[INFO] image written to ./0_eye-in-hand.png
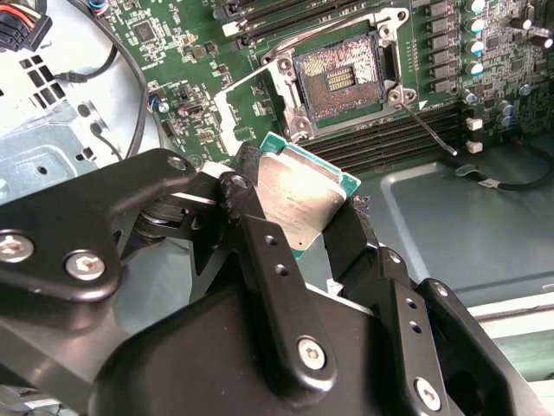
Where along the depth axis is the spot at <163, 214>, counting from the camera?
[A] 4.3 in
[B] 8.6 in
A
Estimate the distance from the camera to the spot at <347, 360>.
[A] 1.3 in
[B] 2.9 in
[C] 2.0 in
B
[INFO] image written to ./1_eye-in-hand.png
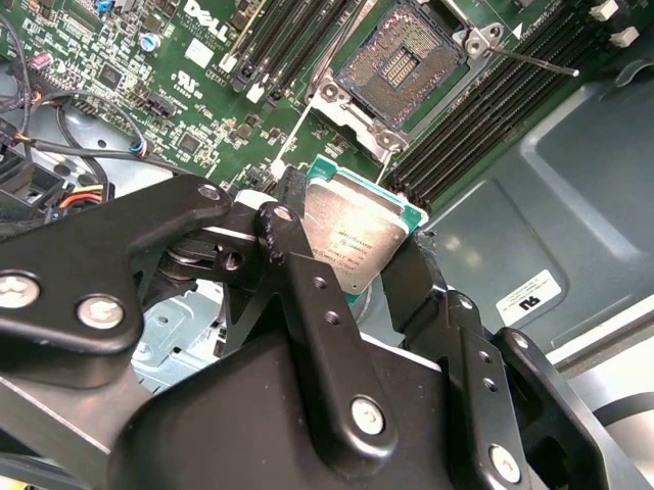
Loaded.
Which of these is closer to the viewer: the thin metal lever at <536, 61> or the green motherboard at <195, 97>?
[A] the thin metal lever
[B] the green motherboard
A
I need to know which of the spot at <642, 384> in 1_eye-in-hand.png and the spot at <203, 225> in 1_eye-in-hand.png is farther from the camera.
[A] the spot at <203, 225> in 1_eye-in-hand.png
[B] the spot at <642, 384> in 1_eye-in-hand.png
B
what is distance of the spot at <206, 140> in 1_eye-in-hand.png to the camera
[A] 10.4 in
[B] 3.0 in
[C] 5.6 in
A
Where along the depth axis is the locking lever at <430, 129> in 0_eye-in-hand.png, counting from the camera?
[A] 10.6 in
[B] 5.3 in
A
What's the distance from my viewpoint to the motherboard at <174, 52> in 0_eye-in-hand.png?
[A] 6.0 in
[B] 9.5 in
B
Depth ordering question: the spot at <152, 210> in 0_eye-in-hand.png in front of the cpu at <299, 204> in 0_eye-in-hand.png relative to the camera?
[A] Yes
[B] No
A
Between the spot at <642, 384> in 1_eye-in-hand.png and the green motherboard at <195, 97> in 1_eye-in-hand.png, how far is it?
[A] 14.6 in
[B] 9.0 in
A
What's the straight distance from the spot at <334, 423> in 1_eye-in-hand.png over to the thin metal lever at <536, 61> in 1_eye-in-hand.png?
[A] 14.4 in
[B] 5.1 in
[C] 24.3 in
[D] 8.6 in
D
